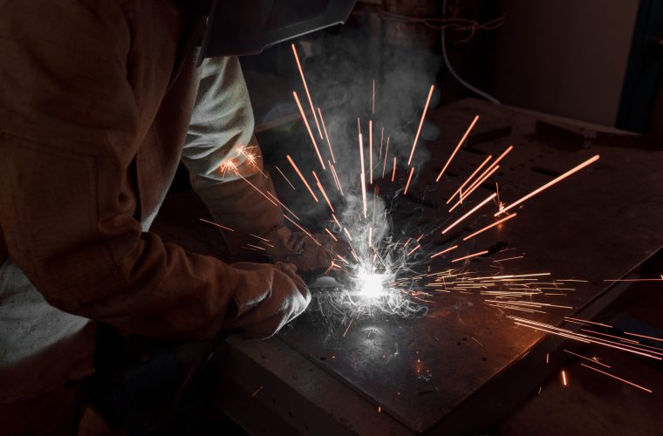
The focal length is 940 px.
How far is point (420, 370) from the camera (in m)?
1.724
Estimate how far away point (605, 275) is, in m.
1.964
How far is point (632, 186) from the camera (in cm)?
233.1
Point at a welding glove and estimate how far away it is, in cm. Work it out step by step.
Pixel: (305, 249)
Edge pixels: (269, 243), (346, 255)
Apparent span = sqrt((346 - 269)^2 + (255 - 243)^2) = 78 px
Physical span ≈ 17.0 cm
Depth = focal length * physical span / apparent span = 940 * 17.0 / 78 = 204.9 cm
